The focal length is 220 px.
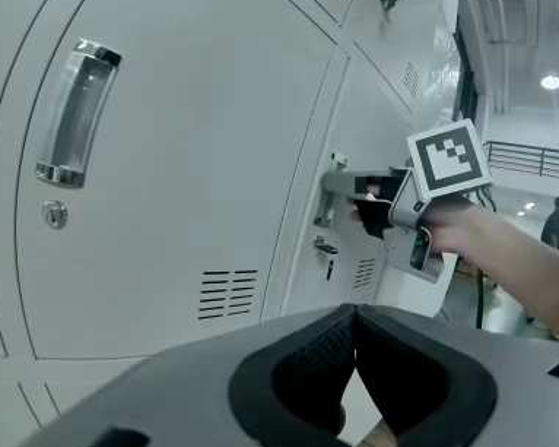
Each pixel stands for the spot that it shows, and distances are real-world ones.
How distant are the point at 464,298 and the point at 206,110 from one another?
323.7 cm

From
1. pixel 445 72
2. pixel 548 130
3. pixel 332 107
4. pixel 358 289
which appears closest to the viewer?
pixel 332 107

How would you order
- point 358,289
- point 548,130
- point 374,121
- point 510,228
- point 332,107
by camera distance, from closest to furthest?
point 510,228 < point 332,107 < point 374,121 < point 358,289 < point 548,130

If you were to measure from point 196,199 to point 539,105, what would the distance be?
272.00 inches

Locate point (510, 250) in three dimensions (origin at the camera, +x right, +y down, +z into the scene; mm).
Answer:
(214, 35, 137)

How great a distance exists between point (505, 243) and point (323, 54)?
314 millimetres

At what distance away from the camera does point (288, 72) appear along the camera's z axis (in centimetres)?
22.3

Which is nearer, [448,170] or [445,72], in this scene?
[448,170]

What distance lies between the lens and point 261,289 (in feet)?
0.961

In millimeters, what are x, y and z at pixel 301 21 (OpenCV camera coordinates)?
(9, -241, 205)

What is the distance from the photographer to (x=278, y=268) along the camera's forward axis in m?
0.298

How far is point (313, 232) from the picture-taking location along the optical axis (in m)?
0.316

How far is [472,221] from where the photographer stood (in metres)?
0.161

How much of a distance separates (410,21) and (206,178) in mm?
537

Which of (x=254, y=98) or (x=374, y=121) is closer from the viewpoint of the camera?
(x=254, y=98)

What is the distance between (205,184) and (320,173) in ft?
0.496

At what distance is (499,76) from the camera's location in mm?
2506

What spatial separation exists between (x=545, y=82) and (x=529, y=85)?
39.8 centimetres

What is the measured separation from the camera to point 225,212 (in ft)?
0.779

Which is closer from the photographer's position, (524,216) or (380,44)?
(380,44)

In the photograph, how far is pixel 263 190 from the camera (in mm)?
255

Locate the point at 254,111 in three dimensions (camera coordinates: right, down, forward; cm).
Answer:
(-3.1, -11.5, 22.0)

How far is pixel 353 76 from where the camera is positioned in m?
0.276
